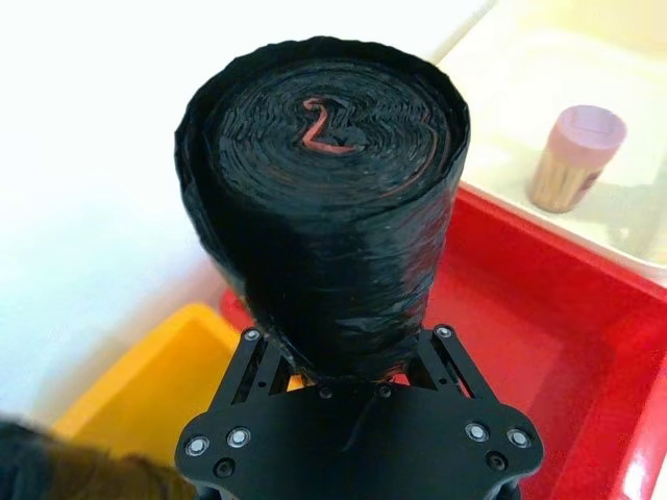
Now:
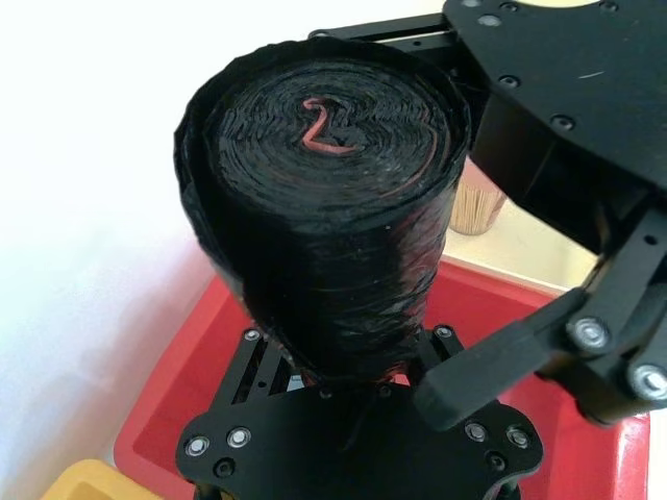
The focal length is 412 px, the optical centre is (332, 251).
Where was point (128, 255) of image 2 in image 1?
hidden
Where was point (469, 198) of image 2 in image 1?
[557, 172]
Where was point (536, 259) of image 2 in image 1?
[614, 245]
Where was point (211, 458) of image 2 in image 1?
on the gripper
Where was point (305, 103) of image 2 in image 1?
moved
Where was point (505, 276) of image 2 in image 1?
[578, 240]
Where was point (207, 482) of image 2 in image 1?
on the gripper
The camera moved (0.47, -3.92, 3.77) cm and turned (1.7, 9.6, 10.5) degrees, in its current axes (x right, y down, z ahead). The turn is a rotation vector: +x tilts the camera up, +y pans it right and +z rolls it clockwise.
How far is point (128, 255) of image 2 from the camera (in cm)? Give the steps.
In image 1: hidden, so can't triangulate
Depth ≈ 23.2 cm
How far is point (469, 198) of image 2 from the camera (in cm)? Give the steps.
In image 1: (557, 172)
Lens distortion: small
With the camera's turn undone = (557, 172) rotated by (-1.7, -9.6, -10.5) degrees = (458, 159)
Disparity in y = 159 − 198 = -39 px
Pixels from centre = 159 − 251 = -92 px
Depth = (focal length × move down − pixels from centre × move ahead) / disparity = (412 × (-3.92) − (-92) × 3.77) / (-39) = (-1615.04 − (-346.84)) / (-39) = -1268.2 / (-39) = 32.5 cm
